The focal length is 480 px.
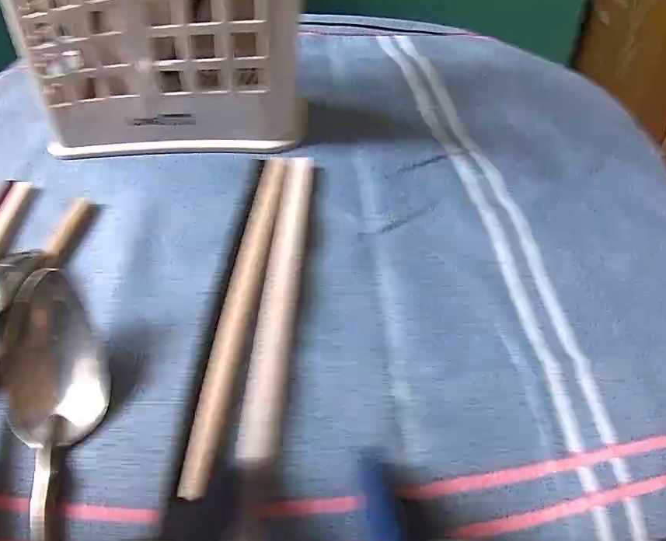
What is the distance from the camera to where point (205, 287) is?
0.17 metres

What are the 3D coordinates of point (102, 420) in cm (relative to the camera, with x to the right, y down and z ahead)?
(-7.0, 4.4, 12.8)

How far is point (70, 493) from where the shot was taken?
4.35 inches

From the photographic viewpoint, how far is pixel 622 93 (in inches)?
40.55

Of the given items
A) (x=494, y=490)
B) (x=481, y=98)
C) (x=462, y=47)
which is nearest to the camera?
(x=494, y=490)

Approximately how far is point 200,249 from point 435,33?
27.6 centimetres

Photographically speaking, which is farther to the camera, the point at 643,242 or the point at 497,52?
the point at 497,52

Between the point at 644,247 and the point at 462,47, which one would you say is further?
the point at 462,47

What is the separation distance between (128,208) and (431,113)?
0.17 metres

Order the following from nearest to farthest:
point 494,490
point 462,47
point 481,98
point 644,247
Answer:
1. point 494,490
2. point 644,247
3. point 481,98
4. point 462,47

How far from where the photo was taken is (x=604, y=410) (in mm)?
142

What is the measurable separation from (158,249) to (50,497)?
0.10m

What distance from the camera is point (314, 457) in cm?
12.7

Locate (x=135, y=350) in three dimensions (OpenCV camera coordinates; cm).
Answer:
(-6.5, 2.5, 14.7)

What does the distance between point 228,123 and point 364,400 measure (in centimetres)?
14.6

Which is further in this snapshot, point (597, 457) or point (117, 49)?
point (117, 49)

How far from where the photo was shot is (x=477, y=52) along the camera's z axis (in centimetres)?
32.2

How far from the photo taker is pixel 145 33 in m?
0.18

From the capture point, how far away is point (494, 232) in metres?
0.20

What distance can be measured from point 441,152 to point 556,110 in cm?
11.6

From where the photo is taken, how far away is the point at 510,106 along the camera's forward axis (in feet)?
0.91

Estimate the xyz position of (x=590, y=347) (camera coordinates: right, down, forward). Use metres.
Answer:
(0.097, 0.026, 0.160)
